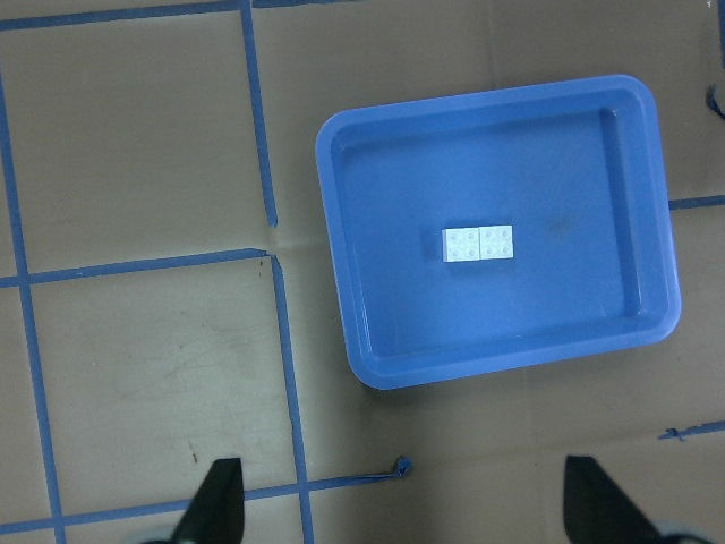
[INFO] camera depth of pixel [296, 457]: 527 millimetres.
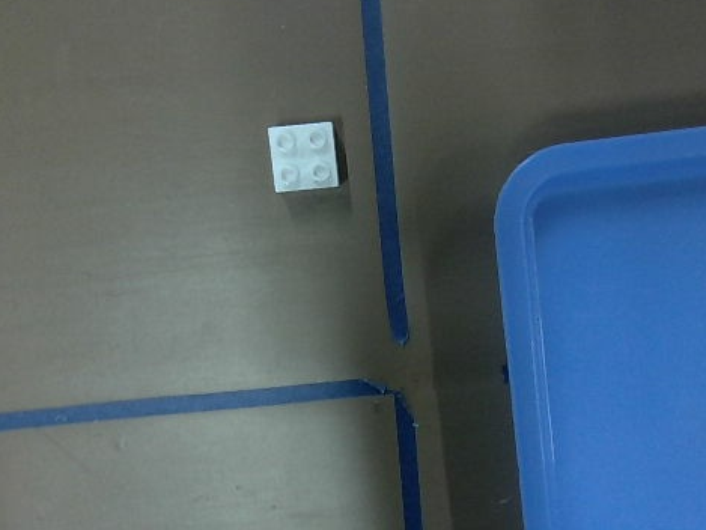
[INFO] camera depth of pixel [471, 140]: 349 millimetres.
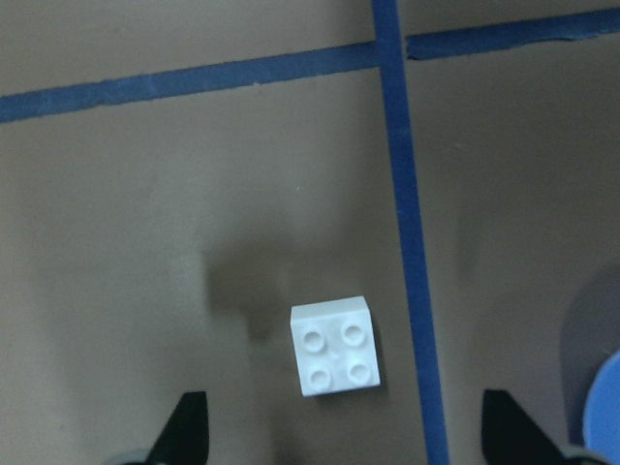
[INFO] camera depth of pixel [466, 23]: 172 millimetres.
